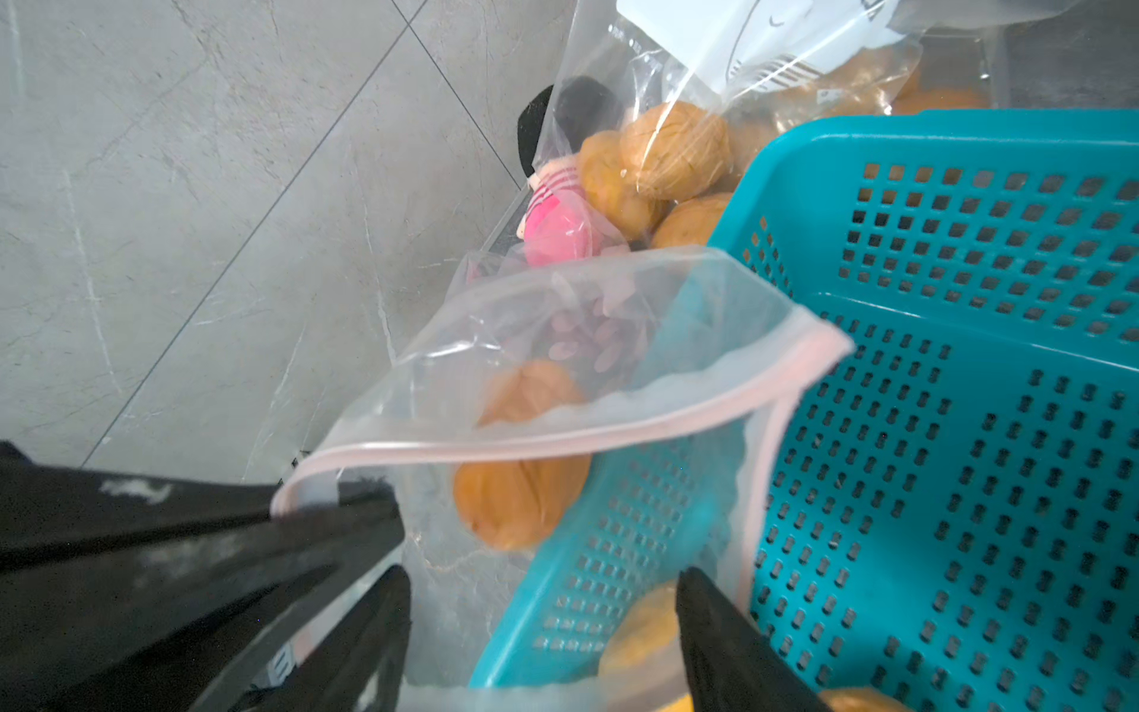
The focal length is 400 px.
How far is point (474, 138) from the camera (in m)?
0.49
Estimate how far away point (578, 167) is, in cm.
32.6
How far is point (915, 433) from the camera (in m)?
0.22
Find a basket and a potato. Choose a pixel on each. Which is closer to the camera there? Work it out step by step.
Basket: pixel (947, 582), depth ~ 19.6 cm
Potato: pixel (674, 144), depth ~ 23.6 cm
Depths: 19.6 < 23.6
Closer: basket
